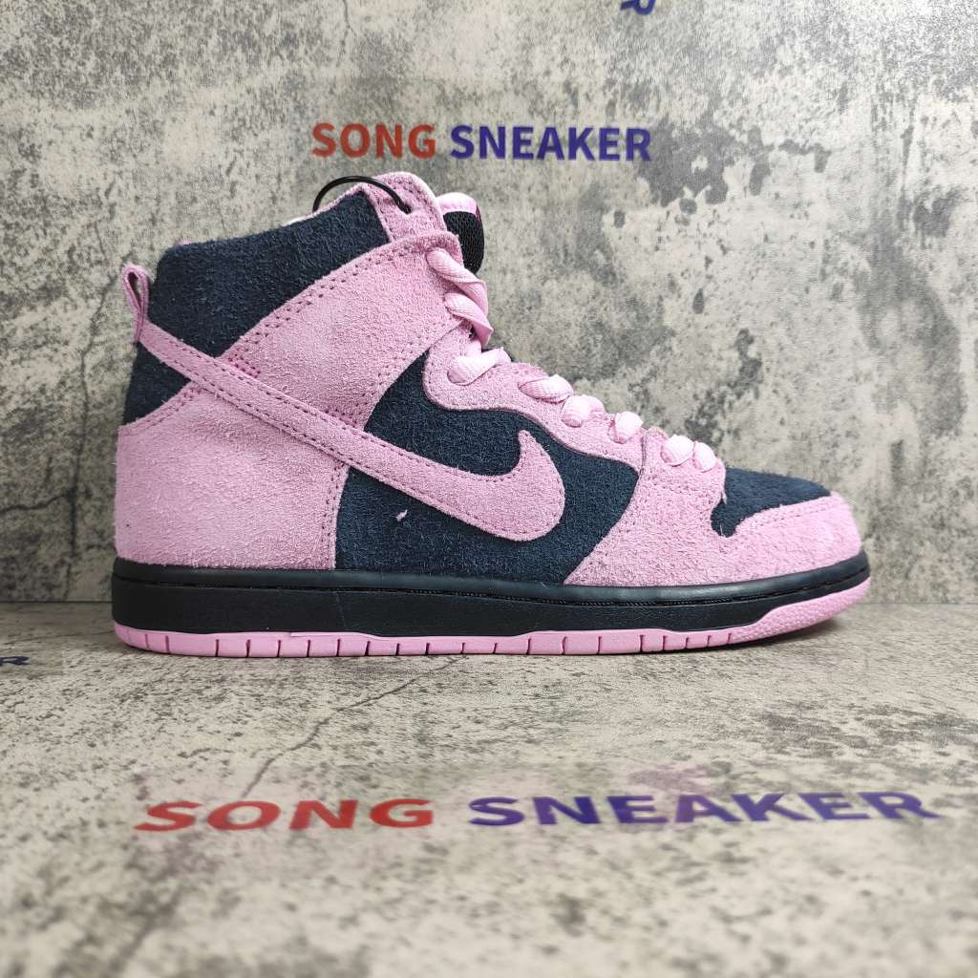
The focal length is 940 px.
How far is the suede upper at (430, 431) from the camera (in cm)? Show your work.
Edge pixels: (117, 475), (848, 506)
Actual span ≈ 28.6 cm
Apparent span = √((848 − 117)² + (506 − 475)²) = 732 px
Distance = focal length × actual span ÷ apparent span = 940 × 28.6 ÷ 732 = 36.7 cm
